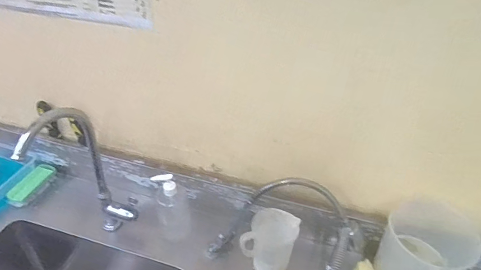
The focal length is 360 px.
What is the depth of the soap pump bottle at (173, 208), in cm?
79.3
